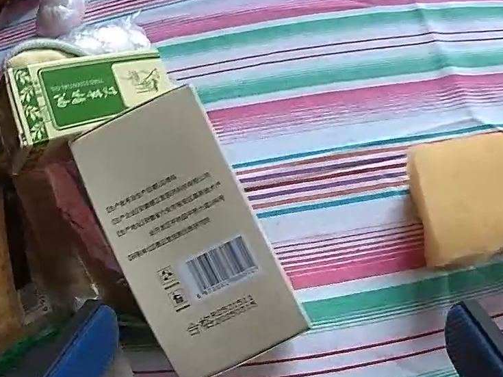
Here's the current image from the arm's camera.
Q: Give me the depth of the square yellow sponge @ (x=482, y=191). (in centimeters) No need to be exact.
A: Roughly 17 centimeters from the viewpoint.
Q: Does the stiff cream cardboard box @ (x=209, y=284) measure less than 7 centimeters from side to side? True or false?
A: True
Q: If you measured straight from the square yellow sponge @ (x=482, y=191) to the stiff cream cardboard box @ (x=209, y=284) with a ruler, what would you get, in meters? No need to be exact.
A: It comes to 0.12 meters.
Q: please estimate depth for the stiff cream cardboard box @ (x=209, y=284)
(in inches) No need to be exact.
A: Roughly 5 inches from the viewpoint.
